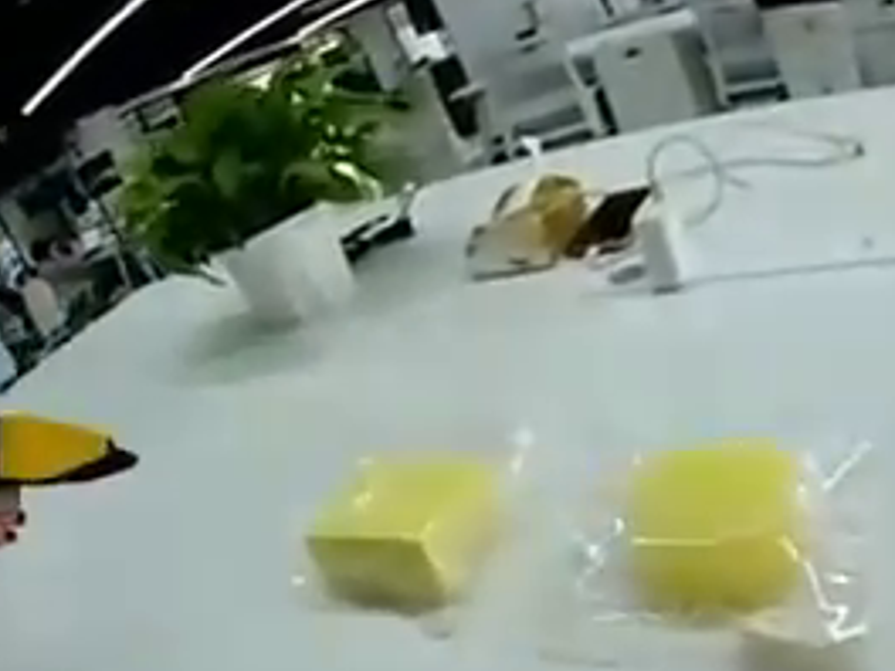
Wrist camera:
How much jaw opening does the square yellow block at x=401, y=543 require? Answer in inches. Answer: 4 inches
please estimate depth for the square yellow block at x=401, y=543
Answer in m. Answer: 0.36 metres
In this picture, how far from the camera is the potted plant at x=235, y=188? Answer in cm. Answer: 73 centimetres
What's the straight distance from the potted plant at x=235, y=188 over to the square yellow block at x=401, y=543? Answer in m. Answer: 0.53 metres
